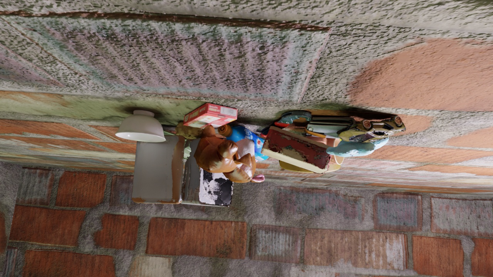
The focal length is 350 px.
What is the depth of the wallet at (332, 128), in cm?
83.3
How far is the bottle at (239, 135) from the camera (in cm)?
96.0
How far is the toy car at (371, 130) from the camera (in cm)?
74.2
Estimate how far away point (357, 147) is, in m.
0.795
